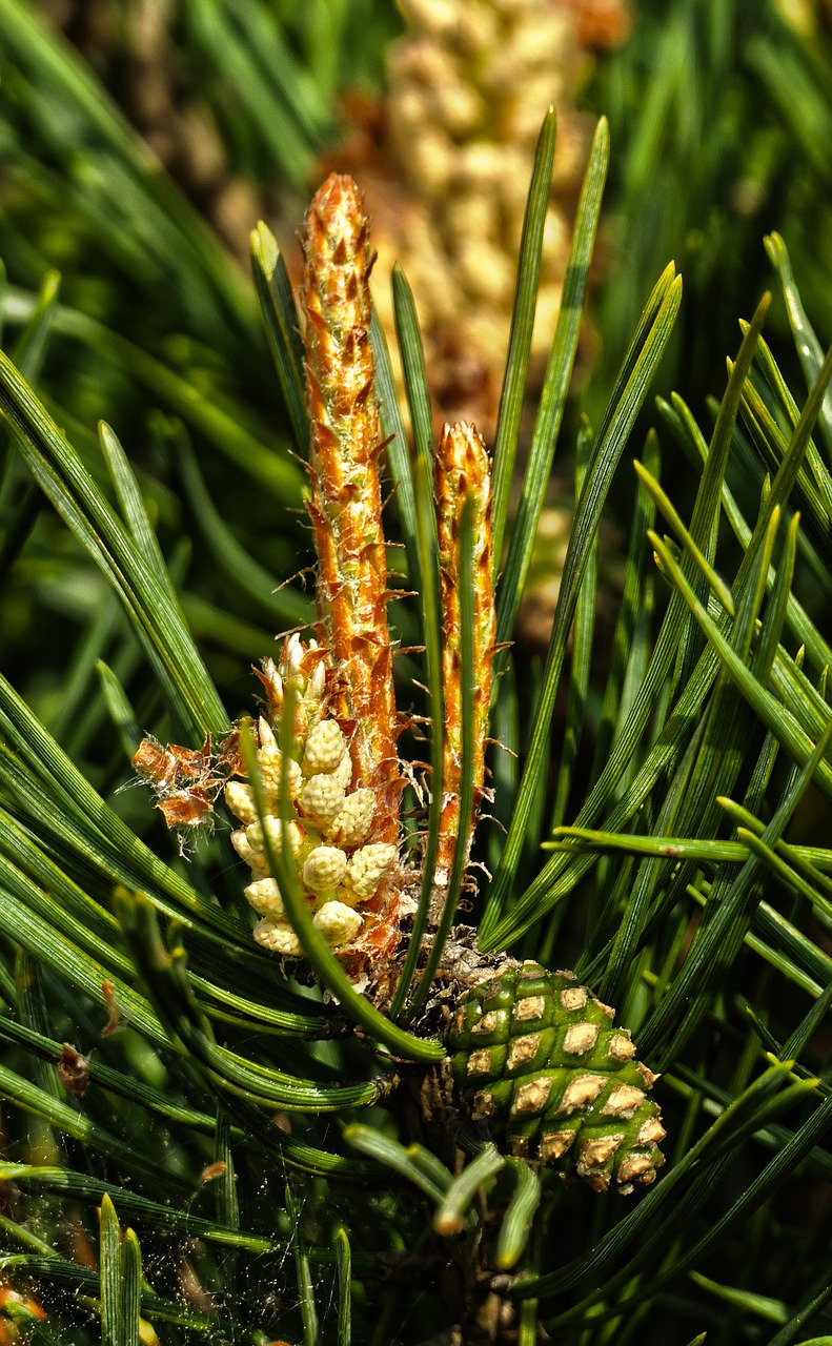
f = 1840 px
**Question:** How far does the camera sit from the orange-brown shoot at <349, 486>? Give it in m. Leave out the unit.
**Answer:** 0.171

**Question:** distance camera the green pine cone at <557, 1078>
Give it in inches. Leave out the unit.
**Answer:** 6.6

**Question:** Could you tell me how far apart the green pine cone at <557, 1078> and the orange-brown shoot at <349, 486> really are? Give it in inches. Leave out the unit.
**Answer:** 2.3

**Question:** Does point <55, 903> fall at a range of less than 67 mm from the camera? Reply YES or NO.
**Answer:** NO

